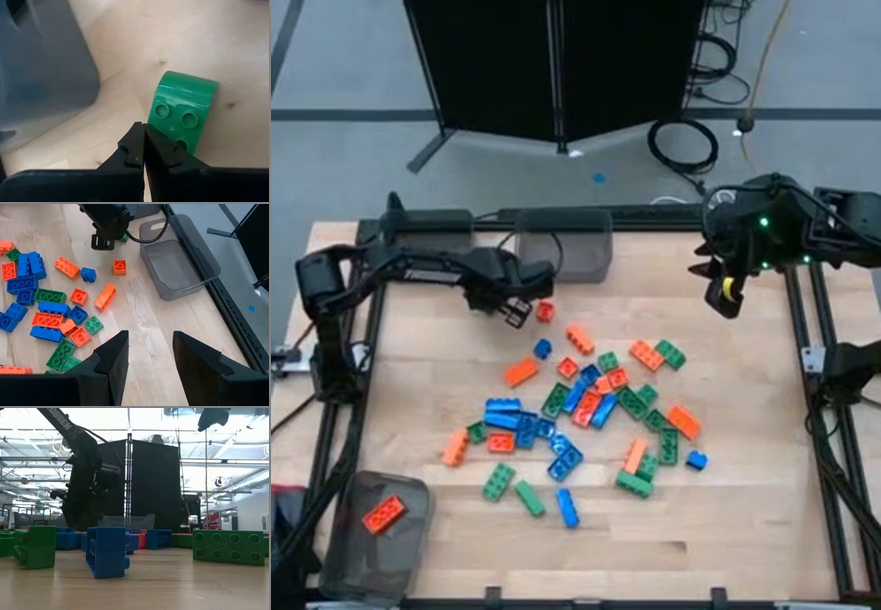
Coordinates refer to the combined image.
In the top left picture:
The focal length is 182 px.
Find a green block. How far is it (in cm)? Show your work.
Location: (181, 116)
Endpoints: (153, 100), (205, 118)
Apparent size = sqrt((205 - 153)^2 + (118 - 100)^2) = 55 px
True size ≈ 2.9 cm
Depth = focal length * true size / apparent size = 182 * 2.9 / 55 = 9.6 cm
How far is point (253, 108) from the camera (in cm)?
10.1
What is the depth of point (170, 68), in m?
0.120
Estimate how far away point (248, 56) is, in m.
0.100
